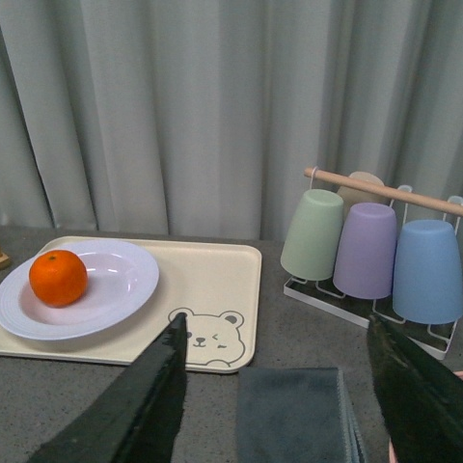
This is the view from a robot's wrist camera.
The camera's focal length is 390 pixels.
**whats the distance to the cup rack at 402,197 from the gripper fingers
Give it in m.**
0.43 metres

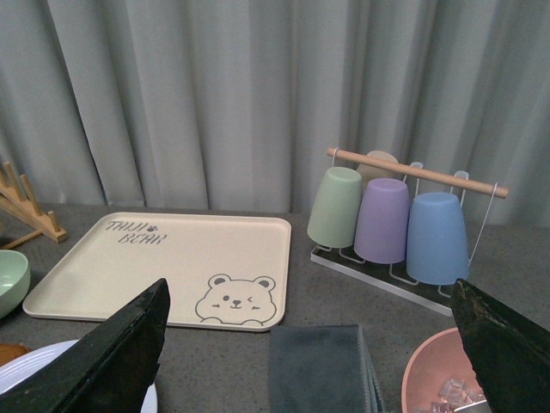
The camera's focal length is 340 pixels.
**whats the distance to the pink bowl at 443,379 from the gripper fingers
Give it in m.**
0.33 metres

